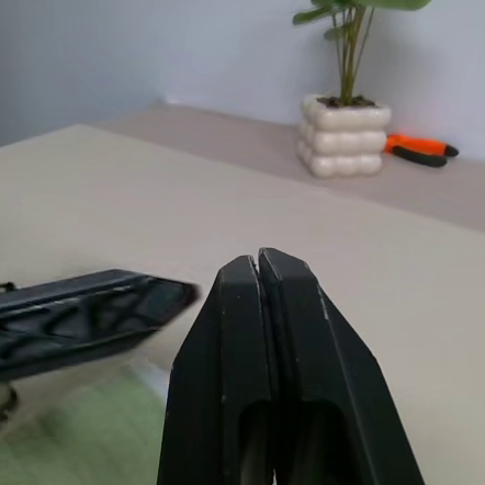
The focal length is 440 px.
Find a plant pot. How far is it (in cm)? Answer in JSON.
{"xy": [341, 139], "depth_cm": 48.5}
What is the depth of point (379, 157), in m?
0.50
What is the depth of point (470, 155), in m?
0.55
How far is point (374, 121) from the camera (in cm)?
47.9
